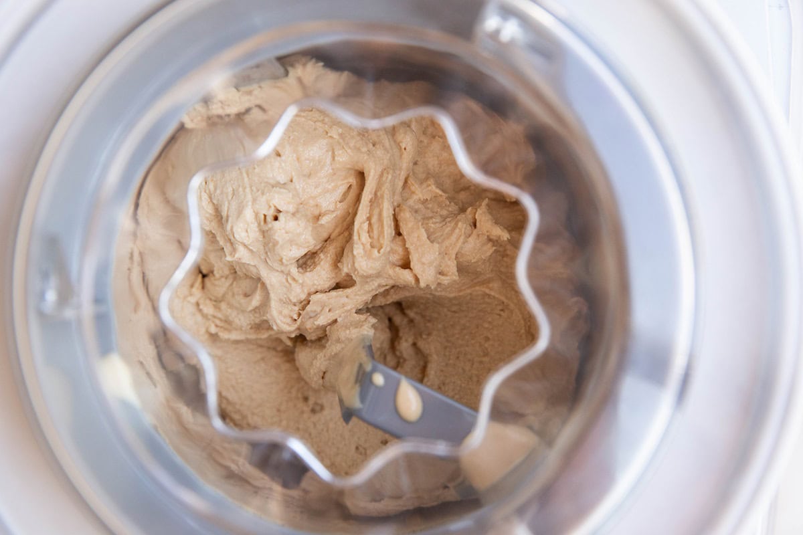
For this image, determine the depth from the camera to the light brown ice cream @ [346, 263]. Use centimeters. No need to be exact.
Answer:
32 centimeters
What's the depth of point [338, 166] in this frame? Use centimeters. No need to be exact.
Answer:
30 centimeters
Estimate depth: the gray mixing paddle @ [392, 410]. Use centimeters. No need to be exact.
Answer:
29 centimeters
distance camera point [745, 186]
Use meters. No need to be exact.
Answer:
0.25 meters
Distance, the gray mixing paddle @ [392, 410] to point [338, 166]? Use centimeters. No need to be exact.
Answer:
8 centimeters
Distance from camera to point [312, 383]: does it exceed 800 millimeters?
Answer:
nope
